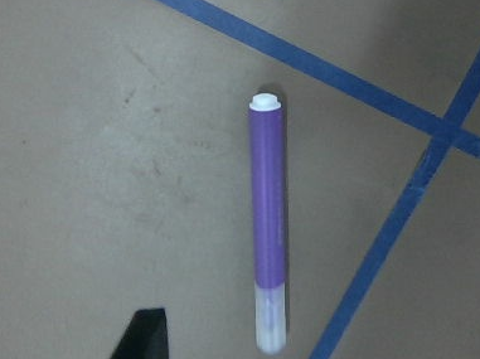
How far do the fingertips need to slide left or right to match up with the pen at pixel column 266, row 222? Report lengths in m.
left by 0.029m

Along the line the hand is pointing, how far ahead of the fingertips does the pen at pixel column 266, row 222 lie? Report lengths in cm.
12.8cm

